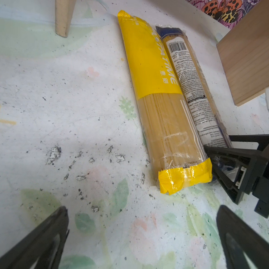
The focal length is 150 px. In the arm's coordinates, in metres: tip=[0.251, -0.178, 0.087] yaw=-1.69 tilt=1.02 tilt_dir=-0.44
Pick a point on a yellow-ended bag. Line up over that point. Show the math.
Yellow-ended bag: at (166, 104)
Spot straight below the gripper: (107, 215)
Gap right in the image ≈ 0.062 m
Gap up in the image ≈ 0.128 m
Image right, in the arm's axes = (cos(yaw), sin(yaw)) = (cos(-1.69), sin(-1.69)) = (-0.119, -0.993)
Image up, in the arm's axes = (-sin(yaw), cos(yaw)) = (0.993, -0.119)
Move = gap right × image right + gap up × image up = 0.062 × (-0.119, -0.993) + 0.128 × (0.993, -0.119) = (0.120, -0.077) m
Target = tip + move = (0.251, -0.178) + (0.120, -0.077) = (0.371, -0.255) m
Length of the move = √(0.120² + (-0.077)²) = 0.143 m
Lined up to begin with (within 0.02 m)? 0.143 ≥ 0.02, so no
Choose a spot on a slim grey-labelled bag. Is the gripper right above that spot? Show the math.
Slim grey-labelled bag: at (194, 88)
Spot straight below the gripper: (107, 215)
Gap right in the image ≈ 0.128 m
Gap up in the image ≈ 0.183 m
Image right, in the arm's axes = (cos(yaw), sin(yaw)) = (cos(-1.69), sin(-1.69)) = (-0.119, -0.993)
Image up, in the arm's axes = (-sin(yaw), cos(yaw)) = (0.993, -0.119)
Move = gap right × image right + gap up × image up = 0.128 × (-0.119, -0.993) + 0.183 × (0.993, -0.119) = (0.166, -0.149) m
Target = tip + move = (0.251, -0.178) + (0.166, -0.149) = (0.417, -0.327) m
Length of the move = √(0.166² + (-0.149)²) = 0.223 m
Lined up (within 0.02 m)? 0.223 ≥ 0.02, so no
